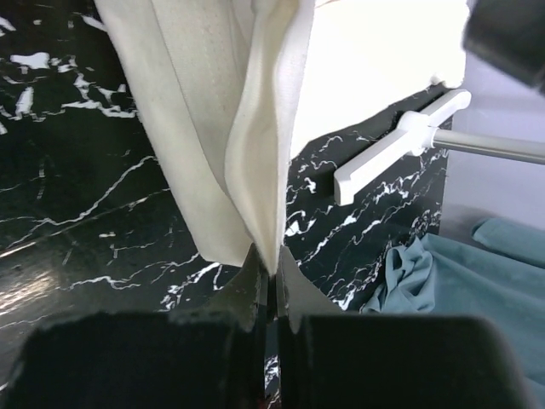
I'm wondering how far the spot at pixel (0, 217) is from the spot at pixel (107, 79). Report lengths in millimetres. 90 millimeters
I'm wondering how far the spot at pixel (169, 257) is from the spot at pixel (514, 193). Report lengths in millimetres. 610 millimeters
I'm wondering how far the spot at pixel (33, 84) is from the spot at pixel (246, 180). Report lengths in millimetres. 123 millimeters
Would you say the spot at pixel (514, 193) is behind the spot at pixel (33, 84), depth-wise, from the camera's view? Yes
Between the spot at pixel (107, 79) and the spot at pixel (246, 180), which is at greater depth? The spot at pixel (107, 79)
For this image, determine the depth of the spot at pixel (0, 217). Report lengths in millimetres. 164 millimeters
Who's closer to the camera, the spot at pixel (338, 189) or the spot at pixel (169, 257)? The spot at pixel (169, 257)
